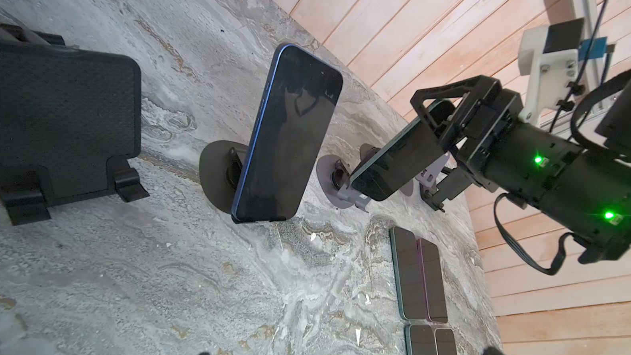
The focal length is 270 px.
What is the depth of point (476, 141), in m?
0.211
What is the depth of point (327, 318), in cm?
31.1
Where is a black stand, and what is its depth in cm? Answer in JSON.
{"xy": [220, 168], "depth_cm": 27.4}
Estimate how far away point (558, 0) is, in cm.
48.8
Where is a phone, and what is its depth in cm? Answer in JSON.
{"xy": [302, 88], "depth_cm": 21.7}
